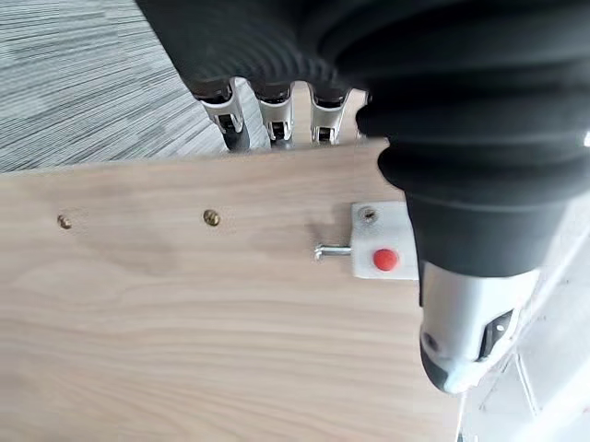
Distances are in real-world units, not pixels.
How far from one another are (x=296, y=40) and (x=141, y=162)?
0.10m

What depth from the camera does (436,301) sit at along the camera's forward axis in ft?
0.25

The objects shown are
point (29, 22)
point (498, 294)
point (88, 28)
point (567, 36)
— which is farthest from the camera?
point (88, 28)

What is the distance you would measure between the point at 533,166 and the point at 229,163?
0.10 m

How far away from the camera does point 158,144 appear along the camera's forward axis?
1.08 meters

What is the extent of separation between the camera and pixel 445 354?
0.263ft

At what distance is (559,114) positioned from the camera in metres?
0.04

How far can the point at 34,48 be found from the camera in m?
0.68

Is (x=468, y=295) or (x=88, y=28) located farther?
(x=88, y=28)

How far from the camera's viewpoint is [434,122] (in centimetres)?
5.1

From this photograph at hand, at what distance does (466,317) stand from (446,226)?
26 millimetres

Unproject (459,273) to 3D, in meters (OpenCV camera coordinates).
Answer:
(0.036, 0.008, 0.066)

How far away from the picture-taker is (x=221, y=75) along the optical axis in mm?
84

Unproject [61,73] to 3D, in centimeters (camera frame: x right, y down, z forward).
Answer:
(-62.6, -42.9, 73.9)

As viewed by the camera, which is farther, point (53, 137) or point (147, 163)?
point (53, 137)

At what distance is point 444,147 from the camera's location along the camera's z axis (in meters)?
0.06

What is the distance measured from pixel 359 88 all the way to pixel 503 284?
0.05 meters
